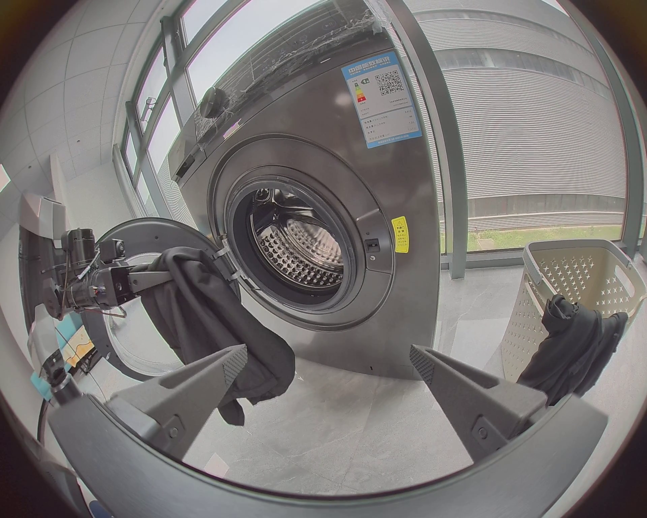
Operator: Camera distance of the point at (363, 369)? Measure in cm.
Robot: 48.3 cm
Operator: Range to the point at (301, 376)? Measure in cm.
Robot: 56.8 cm
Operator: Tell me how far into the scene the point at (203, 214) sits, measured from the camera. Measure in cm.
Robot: 40.4 cm
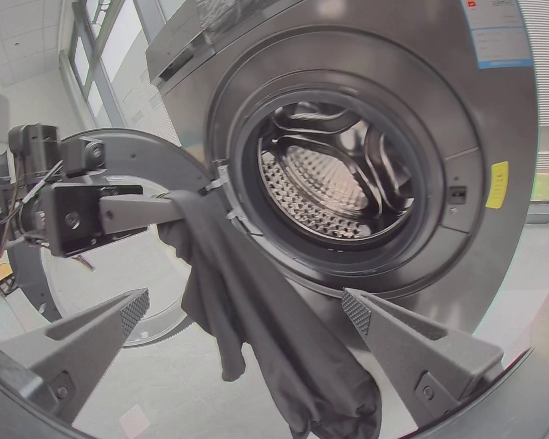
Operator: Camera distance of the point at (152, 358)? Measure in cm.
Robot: 60.5 cm
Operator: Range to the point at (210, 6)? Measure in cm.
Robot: 18.7 cm
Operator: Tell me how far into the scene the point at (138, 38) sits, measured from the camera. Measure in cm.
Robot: 103.0 cm
